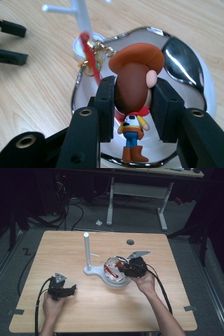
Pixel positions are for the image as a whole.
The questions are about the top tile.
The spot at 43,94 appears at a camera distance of 24.4 cm.
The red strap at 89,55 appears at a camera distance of 16.0 cm.
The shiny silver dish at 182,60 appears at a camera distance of 10.7 cm.
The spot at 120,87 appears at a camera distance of 9.8 cm.
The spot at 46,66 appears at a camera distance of 27.3 cm.
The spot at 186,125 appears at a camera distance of 6.5 cm.
